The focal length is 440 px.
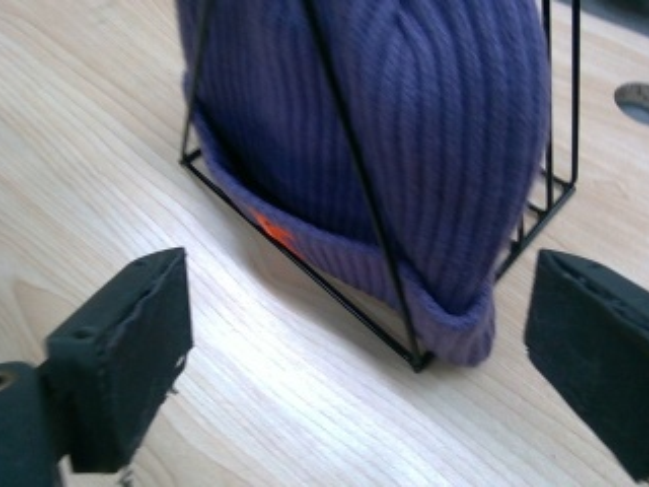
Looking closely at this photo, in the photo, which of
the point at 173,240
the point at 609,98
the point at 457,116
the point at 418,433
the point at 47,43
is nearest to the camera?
the point at 457,116

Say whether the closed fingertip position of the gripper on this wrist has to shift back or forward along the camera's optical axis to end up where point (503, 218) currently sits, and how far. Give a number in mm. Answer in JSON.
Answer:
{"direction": "forward", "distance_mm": 29}

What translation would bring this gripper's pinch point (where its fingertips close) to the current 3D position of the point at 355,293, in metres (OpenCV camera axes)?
(0.009, 0.018, 0.120)

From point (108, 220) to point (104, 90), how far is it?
122mm

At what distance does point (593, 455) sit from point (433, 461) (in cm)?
7.1

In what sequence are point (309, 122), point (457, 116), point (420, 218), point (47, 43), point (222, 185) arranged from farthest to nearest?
1. point (47, 43)
2. point (222, 185)
3. point (309, 122)
4. point (420, 218)
5. point (457, 116)

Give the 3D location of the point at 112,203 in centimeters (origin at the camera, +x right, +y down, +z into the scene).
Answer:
(-12.7, -2.4, 26.2)

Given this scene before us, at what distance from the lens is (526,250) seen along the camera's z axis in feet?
0.818

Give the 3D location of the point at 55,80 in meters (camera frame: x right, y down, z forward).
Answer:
(-0.200, -0.122, 0.323)

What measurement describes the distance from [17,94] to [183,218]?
6.96 inches

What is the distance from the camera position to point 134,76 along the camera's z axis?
0.327m

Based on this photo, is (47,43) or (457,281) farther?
(47,43)

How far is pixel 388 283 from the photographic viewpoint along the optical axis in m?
0.192

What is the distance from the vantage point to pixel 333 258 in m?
0.207

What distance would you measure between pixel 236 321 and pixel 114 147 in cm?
15.3

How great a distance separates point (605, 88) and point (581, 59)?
0.036 meters

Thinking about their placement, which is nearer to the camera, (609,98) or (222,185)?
(222,185)

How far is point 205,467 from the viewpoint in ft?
0.612

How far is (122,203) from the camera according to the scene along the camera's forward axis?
0.262 meters

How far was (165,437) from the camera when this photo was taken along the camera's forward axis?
0.192m

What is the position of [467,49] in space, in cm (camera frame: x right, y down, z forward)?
(4.0, -5.4, 12.3)

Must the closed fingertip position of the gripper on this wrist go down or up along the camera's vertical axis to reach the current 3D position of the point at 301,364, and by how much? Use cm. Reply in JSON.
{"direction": "down", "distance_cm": 5.0}

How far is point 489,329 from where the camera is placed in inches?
7.21

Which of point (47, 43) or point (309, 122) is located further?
point (47, 43)

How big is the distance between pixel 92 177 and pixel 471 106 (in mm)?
237

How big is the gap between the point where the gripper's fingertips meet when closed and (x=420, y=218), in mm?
48

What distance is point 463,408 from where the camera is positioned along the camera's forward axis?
0.202 m
